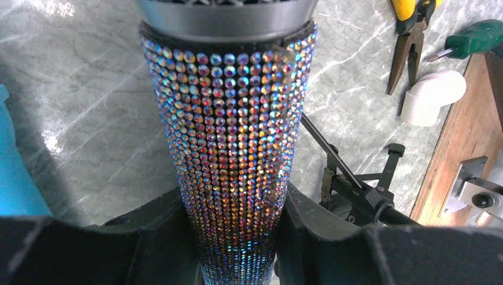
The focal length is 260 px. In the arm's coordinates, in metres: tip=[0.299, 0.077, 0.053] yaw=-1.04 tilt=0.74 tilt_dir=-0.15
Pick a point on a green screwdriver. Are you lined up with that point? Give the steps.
Green screwdriver: pixel (481, 38)
Spot straight below the gripper: (211, 149)
Error right in the picture: about 0.296 m
Error up in the picture: about 0.085 m
Picture right, in the arm's axes = (cos(yaw), sin(yaw)) = (cos(-1.04), sin(-1.04)) = (0.506, -0.862)
Picture up, in the arm's axes = (-sin(yaw), cos(yaw)) = (0.862, 0.506)
Move = error right * picture right + error up * picture up = 0.296 * (0.506, -0.862) + 0.085 * (0.862, 0.506) = (0.223, -0.212) m
Goal = tip + move = (0.299, 0.077) + (0.223, -0.212) = (0.522, -0.135) m
Length of the move = sqrt(0.223^2 + (-0.212)^2) = 0.308 m
Lined up (within 0.02 m)? 0.308 >= 0.02, so no
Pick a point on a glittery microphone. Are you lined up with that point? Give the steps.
Glittery microphone: pixel (228, 47)
Spot straight below the gripper: (211, 149)
Error right in the picture: about -0.039 m, ignoring height (the point only appears right of the landing spot because of the viewpoint)
Error up in the picture: about 0.067 m
Picture right, in the arm's axes = (cos(yaw), sin(yaw)) = (cos(-1.04), sin(-1.04)) = (0.506, -0.862)
Picture up, in the arm's axes = (-sin(yaw), cos(yaw)) = (0.862, 0.506)
Move = error right * picture right + error up * picture up = -0.039 * (0.506, -0.862) + 0.067 * (0.862, 0.506) = (0.038, 0.068) m
Goal = tip + move = (0.299, 0.077) + (0.038, 0.068) = (0.337, 0.145) m
Length of the move = sqrt(0.038^2 + 0.068^2) = 0.078 m
Lined up (within 0.02 m)? 0.078 >= 0.02, so no
